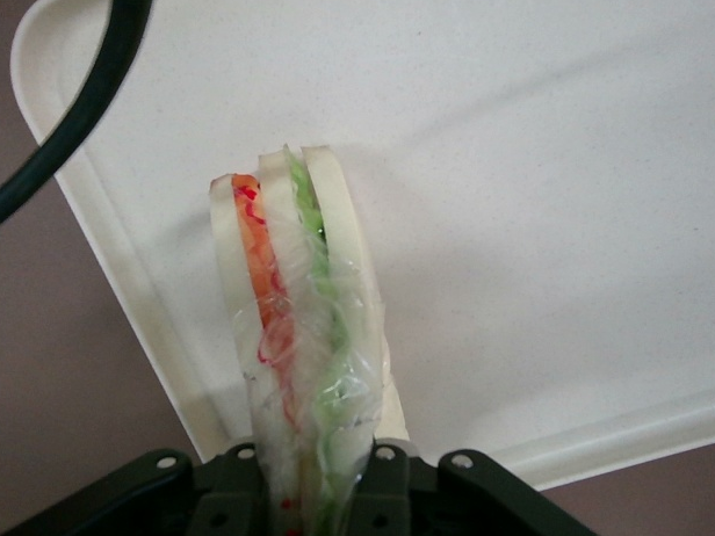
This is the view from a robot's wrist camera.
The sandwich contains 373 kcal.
[request] The sandwich at (297, 337) or the spot at (699, 214), farther from camera?
[reply] the spot at (699, 214)
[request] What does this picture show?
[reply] A black gripper holds a plastic-wrapped sandwich with orange and green fillings over a cream tray, with a dark cable at the upper left.
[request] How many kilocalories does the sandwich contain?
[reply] The sandwich contains 373 kcal.
[request] Straight-line distance, the spot at (52, 241) to the tray at (544, 165)? A rough figure will do.
[reply] 22 centimetres
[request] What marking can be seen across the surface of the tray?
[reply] The tray's surface is covered in fine, faint speckles.
[request] Are the camera and the tray at (544, 165) separated by more than 10 centimetres? Return a boolean.
[reply] true
